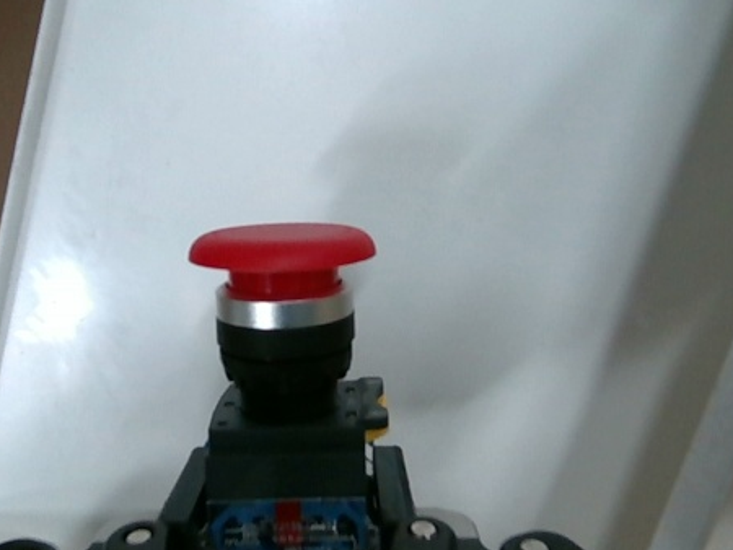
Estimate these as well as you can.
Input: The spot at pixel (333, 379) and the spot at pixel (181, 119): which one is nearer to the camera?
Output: the spot at pixel (333, 379)
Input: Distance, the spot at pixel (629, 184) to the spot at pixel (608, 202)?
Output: about 0.8 cm
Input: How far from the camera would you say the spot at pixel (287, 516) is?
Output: about 12.8 cm
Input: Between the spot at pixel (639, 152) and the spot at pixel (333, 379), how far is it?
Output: about 11.7 cm
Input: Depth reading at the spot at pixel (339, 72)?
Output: about 17.8 cm
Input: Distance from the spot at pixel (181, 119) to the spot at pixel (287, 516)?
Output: about 11.2 cm
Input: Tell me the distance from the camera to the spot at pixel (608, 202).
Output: about 19.0 cm
